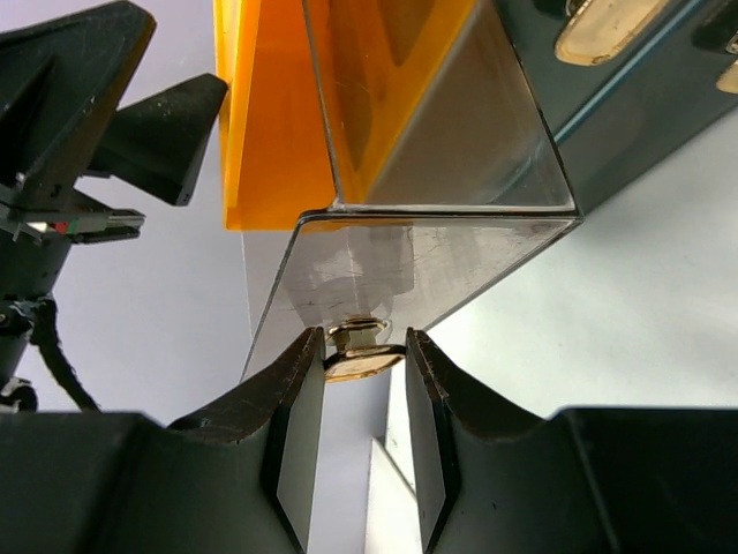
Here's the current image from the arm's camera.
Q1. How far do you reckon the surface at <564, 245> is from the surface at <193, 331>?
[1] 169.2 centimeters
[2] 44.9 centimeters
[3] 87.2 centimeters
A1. 2

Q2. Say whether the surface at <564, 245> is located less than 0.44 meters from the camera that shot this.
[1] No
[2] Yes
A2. 2

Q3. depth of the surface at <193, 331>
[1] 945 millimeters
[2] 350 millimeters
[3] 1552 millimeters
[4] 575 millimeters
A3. 4

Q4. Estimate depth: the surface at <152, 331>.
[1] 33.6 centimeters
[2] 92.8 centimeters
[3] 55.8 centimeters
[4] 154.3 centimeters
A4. 3

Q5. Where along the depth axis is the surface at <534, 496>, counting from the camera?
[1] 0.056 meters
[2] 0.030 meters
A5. 2

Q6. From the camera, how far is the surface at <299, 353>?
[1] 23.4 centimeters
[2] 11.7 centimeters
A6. 2

